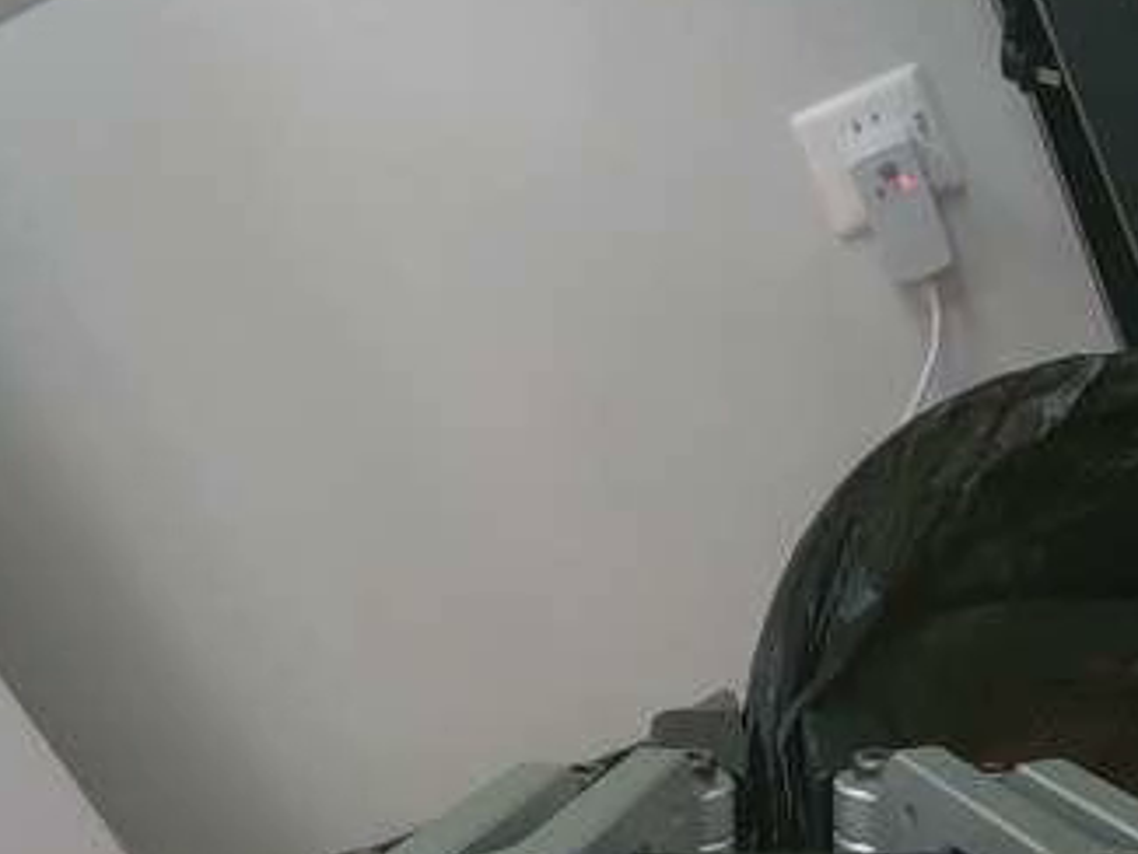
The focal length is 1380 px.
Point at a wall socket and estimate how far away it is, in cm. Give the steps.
Location: (859, 120)
Opposite edges: (814, 179), (939, 123)
Size in pixels = √((939 − 814)² + (179 − 123)²) = 137 px
True size ≈ 8.4 cm
Depth = focal length × true size ÷ size in pixels = 1380 × 8.4 ÷ 137 = 84.6 cm
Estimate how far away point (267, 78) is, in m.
0.85
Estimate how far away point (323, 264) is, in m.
0.89
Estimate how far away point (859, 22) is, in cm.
83.9
